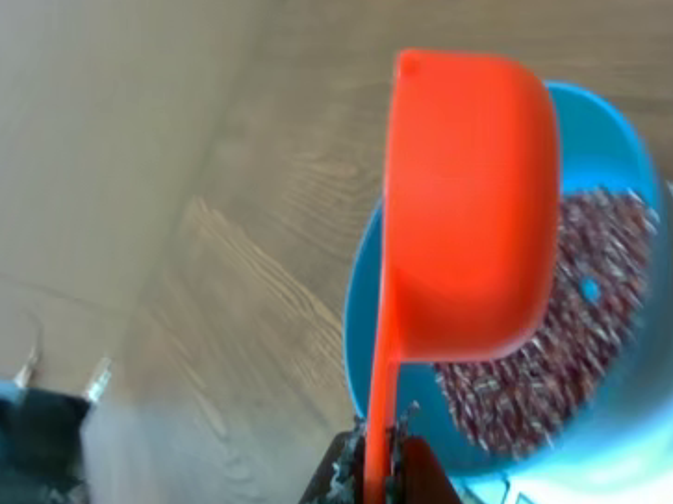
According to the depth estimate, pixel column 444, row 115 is ten centimetres from the camera.
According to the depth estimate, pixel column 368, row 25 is sixty-six centimetres from the camera.
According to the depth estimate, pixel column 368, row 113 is fifty-nine centimetres from the camera.
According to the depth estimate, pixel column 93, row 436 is ninety-six centimetres from the camera.
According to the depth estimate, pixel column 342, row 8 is seventy-four centimetres from the camera.
